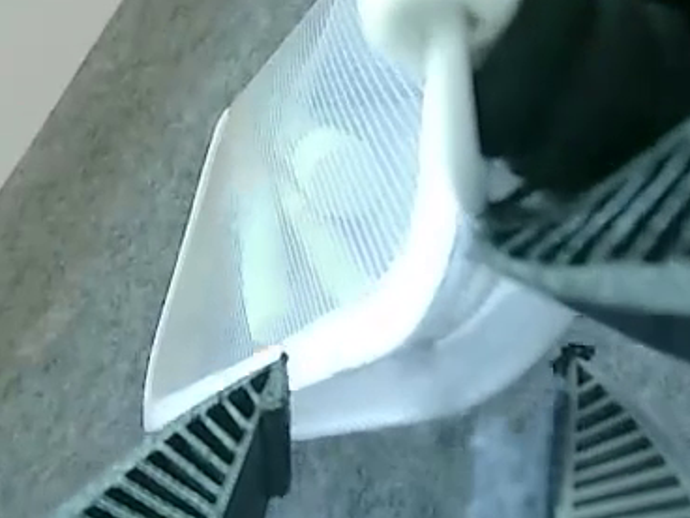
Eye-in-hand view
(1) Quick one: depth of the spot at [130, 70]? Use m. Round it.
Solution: The spot at [130, 70] sits about 0.45 meters away.
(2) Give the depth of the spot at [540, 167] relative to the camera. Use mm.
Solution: 80 millimeters.
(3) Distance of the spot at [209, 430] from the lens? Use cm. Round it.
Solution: 11 centimeters or so.
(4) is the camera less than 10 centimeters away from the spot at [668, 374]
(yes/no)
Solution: No
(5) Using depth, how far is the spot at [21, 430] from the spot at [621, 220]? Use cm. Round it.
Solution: Roughly 33 centimeters.
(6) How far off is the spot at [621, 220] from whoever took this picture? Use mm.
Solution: Around 70 millimeters.
